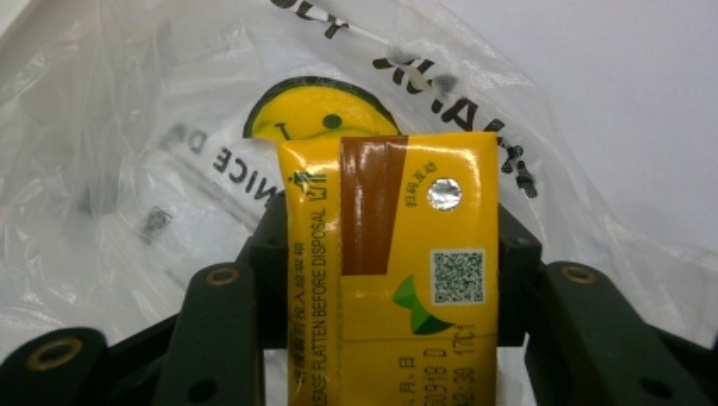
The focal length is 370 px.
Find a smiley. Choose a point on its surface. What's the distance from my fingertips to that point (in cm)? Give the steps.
Where the fingertips would meet: at (387, 224), depth ≈ 11.2 cm
Smiley: at (312, 105), depth ≈ 23.5 cm
Ahead = object depth - fingertip depth = 23.5 - 11.2 = 12.3 cm
Right of the fingertips ≈ -3.8 cm
Down from the fingertips ≈ -6.8 cm
Distance = sqrt(ahead^2 + right^2 + down^2) = sqrt(12.3^2 + (-3.8)^2 + (-6.8)^2) = 14.6 cm
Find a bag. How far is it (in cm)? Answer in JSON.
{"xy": [146, 102], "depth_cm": 22.9}
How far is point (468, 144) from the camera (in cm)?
7.4
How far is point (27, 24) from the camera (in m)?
0.179
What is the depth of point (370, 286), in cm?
7.3
